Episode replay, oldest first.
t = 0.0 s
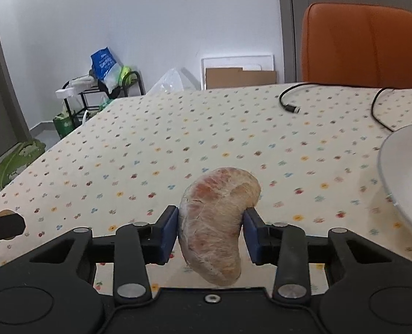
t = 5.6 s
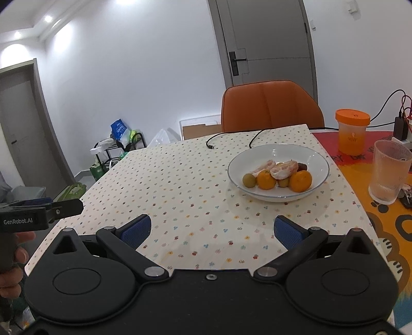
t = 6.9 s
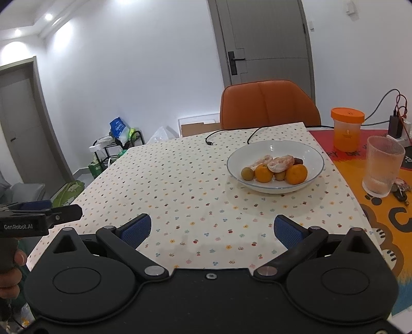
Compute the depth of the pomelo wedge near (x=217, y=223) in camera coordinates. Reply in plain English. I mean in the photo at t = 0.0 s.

Seen from the camera, the pomelo wedge near (x=217, y=223) lies at a depth of 12.1 cm.

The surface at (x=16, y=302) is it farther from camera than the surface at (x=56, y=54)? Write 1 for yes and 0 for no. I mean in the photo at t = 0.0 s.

0

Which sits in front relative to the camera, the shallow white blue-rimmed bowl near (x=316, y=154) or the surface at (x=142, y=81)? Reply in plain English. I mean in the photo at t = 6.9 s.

For the shallow white blue-rimmed bowl near (x=316, y=154) versus the surface at (x=142, y=81), closer to the camera is the shallow white blue-rimmed bowl near (x=316, y=154).

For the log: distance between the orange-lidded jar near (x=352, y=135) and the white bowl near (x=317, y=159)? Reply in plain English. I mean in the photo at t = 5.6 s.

The distance from the orange-lidded jar near (x=352, y=135) to the white bowl near (x=317, y=159) is 15.0 cm.

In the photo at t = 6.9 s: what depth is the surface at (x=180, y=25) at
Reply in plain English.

Measured from the camera, the surface at (x=180, y=25) is 147.9 cm away.

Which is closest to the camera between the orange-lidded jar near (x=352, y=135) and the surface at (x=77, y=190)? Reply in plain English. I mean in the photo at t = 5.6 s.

Of the two, the orange-lidded jar near (x=352, y=135) and the surface at (x=77, y=190), the one nearest the camera is the orange-lidded jar near (x=352, y=135).

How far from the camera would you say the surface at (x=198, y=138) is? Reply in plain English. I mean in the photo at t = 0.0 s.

The camera is separated from the surface at (x=198, y=138) by 36.1 cm.

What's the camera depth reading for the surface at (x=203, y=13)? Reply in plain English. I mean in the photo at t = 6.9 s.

The surface at (x=203, y=13) has a depth from the camera of 138.9 cm.

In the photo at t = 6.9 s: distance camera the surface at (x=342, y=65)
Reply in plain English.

Judging by eye, the surface at (x=342, y=65) is 97.0 cm from the camera.

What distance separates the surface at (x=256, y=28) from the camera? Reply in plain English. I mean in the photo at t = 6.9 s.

From where the picture was taken, the surface at (x=256, y=28) is about 140.4 cm away.

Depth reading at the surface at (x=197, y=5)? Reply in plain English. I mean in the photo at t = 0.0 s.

The estimated depth of the surface at (x=197, y=5) from the camera is 151.0 cm.

